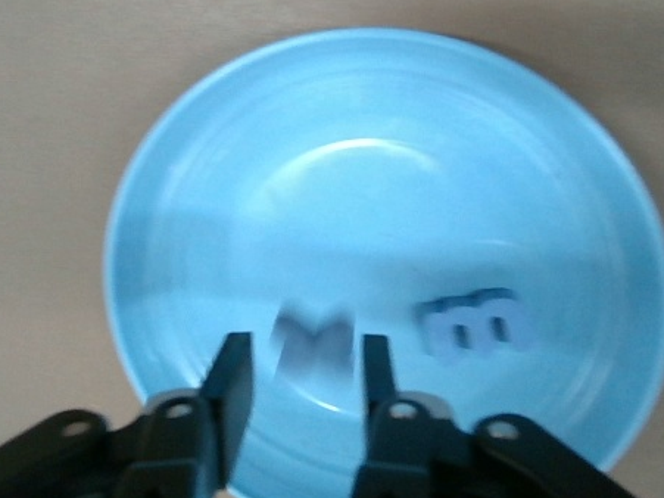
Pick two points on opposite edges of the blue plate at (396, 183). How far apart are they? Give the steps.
Physical size ≈ 19.6 cm
Edge pixels: (109, 314), (656, 214)
Size in pixels = √((656 - 109)² + (314 - 214)²) = 556 px
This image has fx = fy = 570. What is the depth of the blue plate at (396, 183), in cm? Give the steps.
Distance from the camera = focal length × physical size / size in pixels = 570 × 19.6 / 556 = 20.1 cm
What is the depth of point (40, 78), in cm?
22.7
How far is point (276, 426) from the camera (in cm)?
23.6
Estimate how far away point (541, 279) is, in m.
0.21
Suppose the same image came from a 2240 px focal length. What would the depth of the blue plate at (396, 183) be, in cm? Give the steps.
Distance from the camera = focal length × physical size / size in pixels = 2240 × 19.6 / 556 = 79.0 cm
